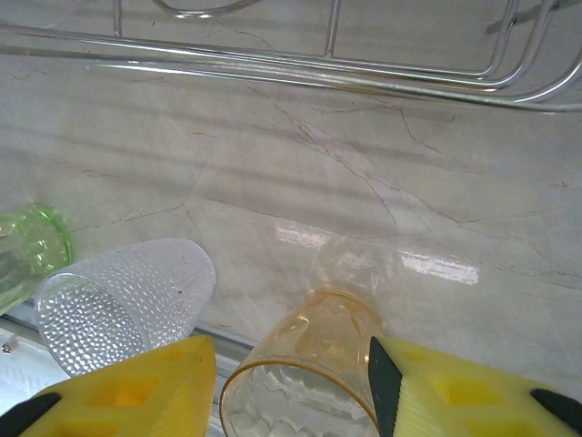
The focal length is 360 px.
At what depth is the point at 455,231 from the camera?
0.580ft

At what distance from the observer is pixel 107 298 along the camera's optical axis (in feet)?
0.710

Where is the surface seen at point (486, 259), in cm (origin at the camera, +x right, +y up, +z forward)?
(9.9, -1.9, 17.6)

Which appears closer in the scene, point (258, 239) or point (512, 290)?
point (512, 290)

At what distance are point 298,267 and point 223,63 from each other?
4.78 inches

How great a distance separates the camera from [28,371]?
0.350 m

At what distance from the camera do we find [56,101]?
0.780 ft

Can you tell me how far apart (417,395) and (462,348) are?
6.12 inches

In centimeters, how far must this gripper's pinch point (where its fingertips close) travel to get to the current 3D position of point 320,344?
6.3

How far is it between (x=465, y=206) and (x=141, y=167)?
0.628 feet

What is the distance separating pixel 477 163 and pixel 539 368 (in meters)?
0.112

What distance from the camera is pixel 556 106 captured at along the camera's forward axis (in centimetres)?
14.8

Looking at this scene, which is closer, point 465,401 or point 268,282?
point 465,401

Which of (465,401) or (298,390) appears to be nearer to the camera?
(465,401)

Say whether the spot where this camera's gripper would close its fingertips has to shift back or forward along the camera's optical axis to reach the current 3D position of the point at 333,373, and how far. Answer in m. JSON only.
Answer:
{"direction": "forward", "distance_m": 0.040}

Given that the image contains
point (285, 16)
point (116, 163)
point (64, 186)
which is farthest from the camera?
point (64, 186)

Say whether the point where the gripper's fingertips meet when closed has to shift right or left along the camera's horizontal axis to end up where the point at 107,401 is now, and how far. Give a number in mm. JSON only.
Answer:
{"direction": "left", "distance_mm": 36}

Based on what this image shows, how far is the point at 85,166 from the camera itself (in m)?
0.246

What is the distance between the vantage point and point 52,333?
0.620 ft

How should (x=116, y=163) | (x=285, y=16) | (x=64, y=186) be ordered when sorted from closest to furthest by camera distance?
(x=285, y=16)
(x=116, y=163)
(x=64, y=186)

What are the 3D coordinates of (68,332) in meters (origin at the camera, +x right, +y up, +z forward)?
(-0.119, -0.062, 0.193)

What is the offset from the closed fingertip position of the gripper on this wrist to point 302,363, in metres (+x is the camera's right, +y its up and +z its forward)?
(0.004, -0.020, 0.043)

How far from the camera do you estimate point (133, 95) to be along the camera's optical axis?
0.216 metres

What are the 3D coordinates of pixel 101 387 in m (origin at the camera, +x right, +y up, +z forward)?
(-0.035, -0.031, 0.066)

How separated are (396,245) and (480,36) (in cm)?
10.2

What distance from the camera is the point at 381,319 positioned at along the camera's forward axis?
20.4cm

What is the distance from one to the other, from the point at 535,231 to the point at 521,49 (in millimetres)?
80
